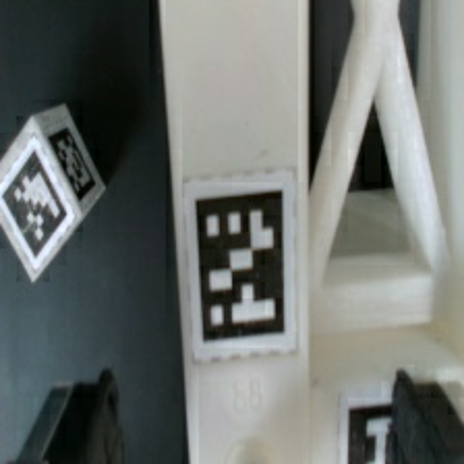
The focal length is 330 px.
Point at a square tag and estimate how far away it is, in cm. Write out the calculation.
Position in the image: (241, 230)
Edge pixels: (188, 268), (294, 263)
Size in pixels = sqrt((294 - 188)**2 + (268 - 263)**2) = 106 px
Real size ~ 2.5 cm
Distance from the camera = focal length * real size / size in pixels = 330 * 2.5 / 106 = 7.8 cm
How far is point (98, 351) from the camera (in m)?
0.189
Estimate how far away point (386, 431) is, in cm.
8.5
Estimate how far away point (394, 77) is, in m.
0.083
